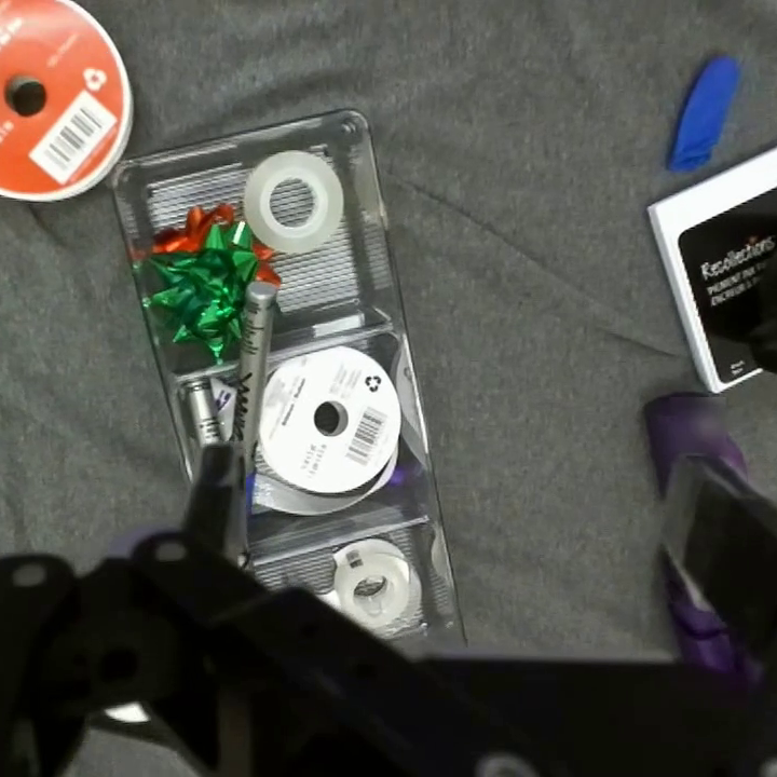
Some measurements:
1. Suppose a toy car drives from the silver pen at <259, 300> straight to the photo's left side. Does it have to cross the middle of the photo?
no
2. In pixel coordinates where y counts downward from the top row, which of the tape roll at <294, 165> or the silver pen at <259, 300> has the larger y value?
the silver pen
3. If you kept only the pixel columns with index above width / 2, would the silver pen at <259, 300> still be visible?
no
